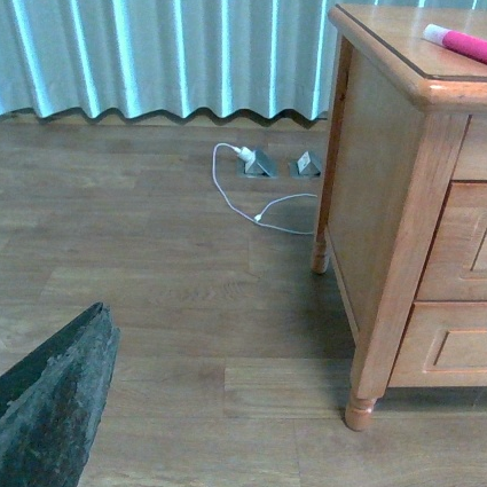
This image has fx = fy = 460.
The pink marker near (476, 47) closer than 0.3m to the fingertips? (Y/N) N
